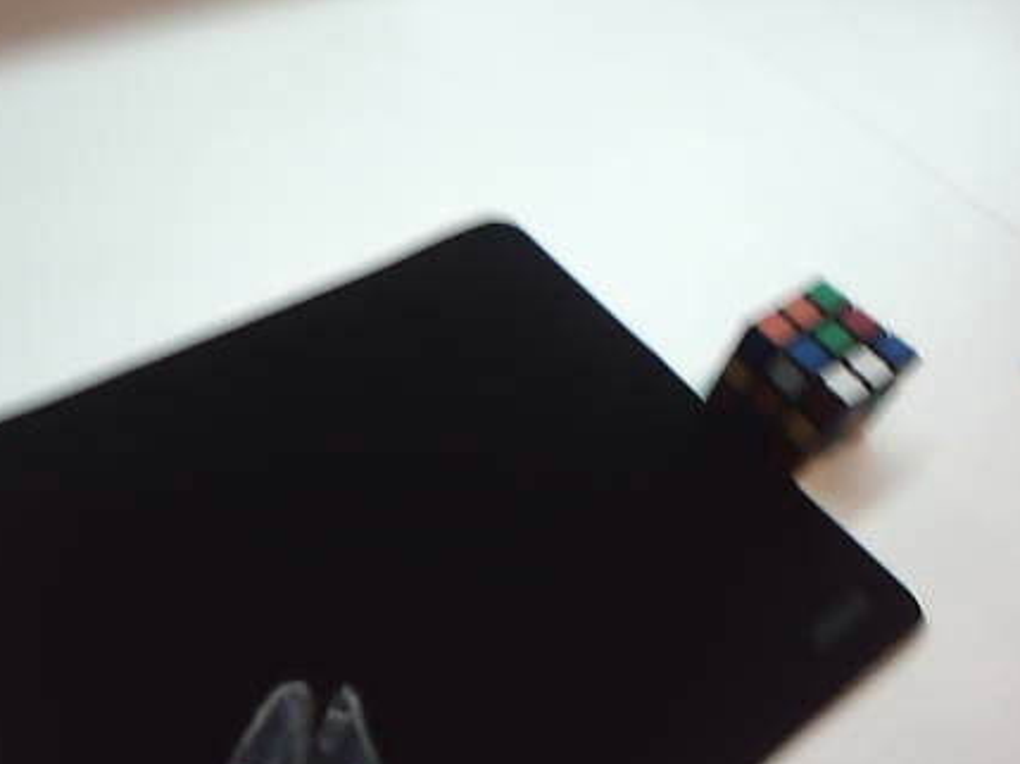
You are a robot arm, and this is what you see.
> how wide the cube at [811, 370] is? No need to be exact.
roughly 8 cm
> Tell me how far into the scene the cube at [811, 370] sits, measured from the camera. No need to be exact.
About 46 cm.
